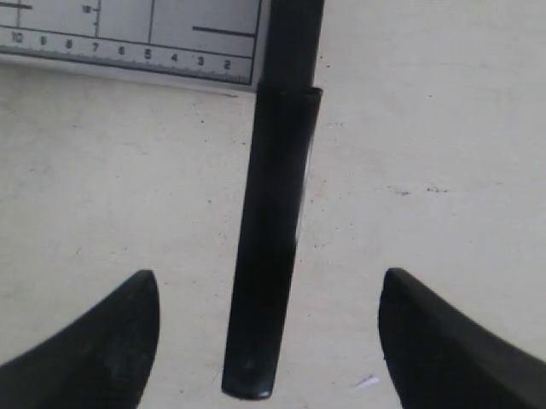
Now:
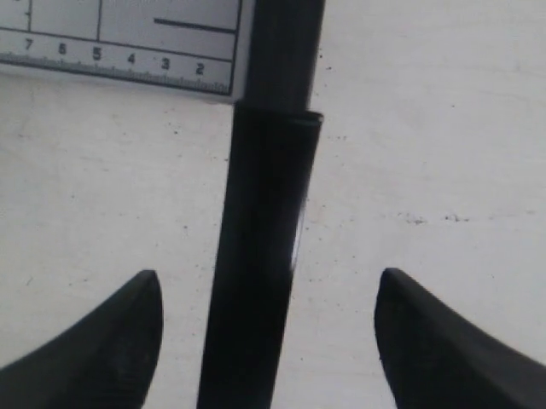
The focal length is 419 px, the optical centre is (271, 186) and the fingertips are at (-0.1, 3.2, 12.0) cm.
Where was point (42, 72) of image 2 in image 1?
[102, 68]
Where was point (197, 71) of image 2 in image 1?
[225, 66]
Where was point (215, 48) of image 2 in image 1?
[239, 49]
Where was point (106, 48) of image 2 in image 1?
[155, 50]
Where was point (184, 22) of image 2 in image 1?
[216, 29]
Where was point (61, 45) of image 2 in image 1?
[121, 48]
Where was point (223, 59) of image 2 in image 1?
[245, 56]
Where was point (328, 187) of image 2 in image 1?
[329, 165]
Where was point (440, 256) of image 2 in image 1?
[424, 223]
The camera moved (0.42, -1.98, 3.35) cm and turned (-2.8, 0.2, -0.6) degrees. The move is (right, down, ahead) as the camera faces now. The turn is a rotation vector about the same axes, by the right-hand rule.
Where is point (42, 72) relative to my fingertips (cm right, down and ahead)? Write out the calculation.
In image 1: (102, 68)
Lens distortion: small
Corrected for the turn = (102, 68) rotated by (2.8, -0.2, 0.6) degrees = (99, 44)
Disparity in x = 99 − 42 = 57 px
Pixels from centre = 99 − 271 = -172 px
Depth = (focal length × move right − pixels from centre × move ahead) ÷ disparity = (419 × 0.42 − (-172) × 3.35) ÷ 57 = (175.98 − (-576.2)) ÷ 57 = 752.18 ÷ 57 = 13.2 cm
Right of the camera = (x − centre x) × depth ÷ focal length = (42 − 271) × 13.2 ÷ 419 = -7.2 cm
Down from the camera = (y − centre y) × depth ÷ focal length = (72 − 186) × 13.2 ÷ 419 = -3.6 cm
From the fingertips = (right, down, depth) − fingertips = (-7.2, -3.6, 13.2) − (-0.1, 3.2, 12.0) = (-7.1, -6.8, 1.2) cm
Between the fingers? no
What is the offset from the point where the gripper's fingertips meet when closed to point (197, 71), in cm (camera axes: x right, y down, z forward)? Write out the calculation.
In image 1: (225, 66)
Lens distortion: small
Corrected for the turn = (225, 66) rotated by (2.8, -0.2, 0.6) degrees = (224, 43)
Disparity in y = 43 − 71 = -28 px
Pixels from centre = 43 − 186 = -143 px
Depth = (focal length × move down − pixels from centre × move ahead) ÷ disparity = (419 × (-1.98) − (-143) × 3.35) ÷ (-28) = (-829.62 − (-479.05)) ÷ (-28) = -350.57 ÷ (-28) = 12.5 cm
Right of the camera = (x − centre x) × depth ÷ focal length = (197 − 271) × 12.5 ÷ 419 = -2.2 cm
Down from the camera = (y − centre y) × depth ÷ focal length = (71 − 186) × 12.5 ÷ 419 = -3.4 cm
From the fingertips = (right, down, depth) − fingertips = (-2.2, -3.4, 12.5) − (-0.1, 3.2, 12.0) = (-2.1, -6.6, 0.5) cm
Between the fingers? no
